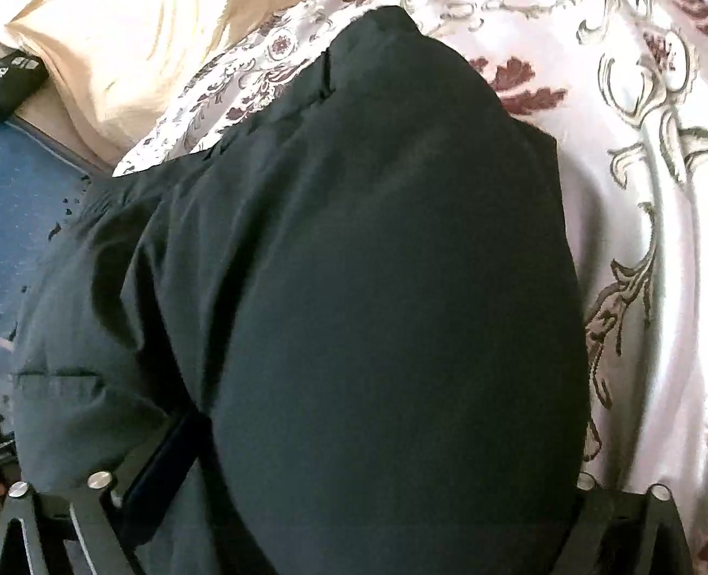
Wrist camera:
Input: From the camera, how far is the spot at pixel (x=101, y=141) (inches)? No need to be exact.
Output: 37 inches
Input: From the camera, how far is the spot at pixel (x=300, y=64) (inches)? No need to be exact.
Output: 13 inches
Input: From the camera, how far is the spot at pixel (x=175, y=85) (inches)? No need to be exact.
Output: 32 inches
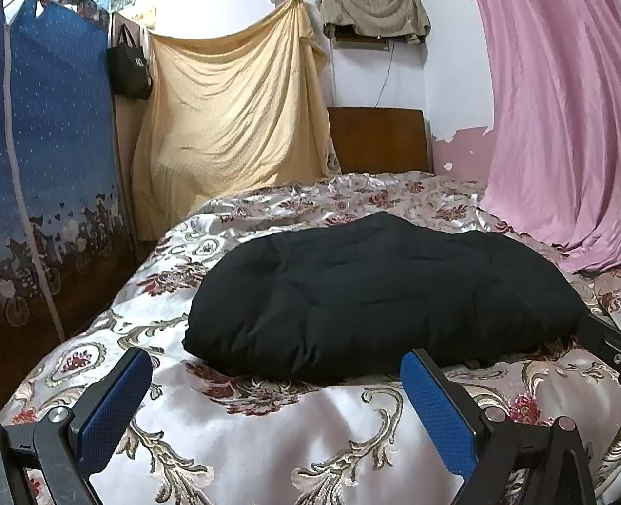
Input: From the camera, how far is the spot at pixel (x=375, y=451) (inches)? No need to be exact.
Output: 6 inches
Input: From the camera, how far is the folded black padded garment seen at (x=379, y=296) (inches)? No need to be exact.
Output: 12 inches
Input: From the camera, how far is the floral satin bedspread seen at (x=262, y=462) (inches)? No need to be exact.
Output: 6 inches
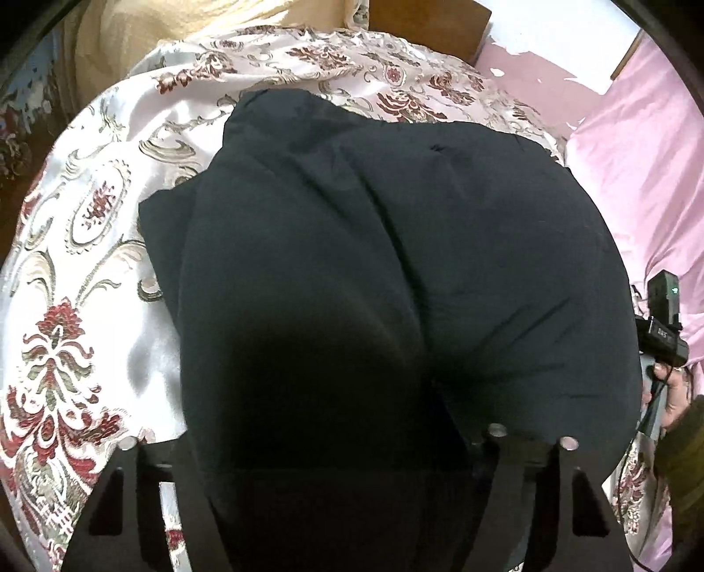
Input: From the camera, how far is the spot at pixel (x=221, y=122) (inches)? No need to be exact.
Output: 8 inches
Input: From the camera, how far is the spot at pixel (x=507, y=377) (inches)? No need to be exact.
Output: 4 inches
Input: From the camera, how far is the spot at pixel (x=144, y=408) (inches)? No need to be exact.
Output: 4 inches
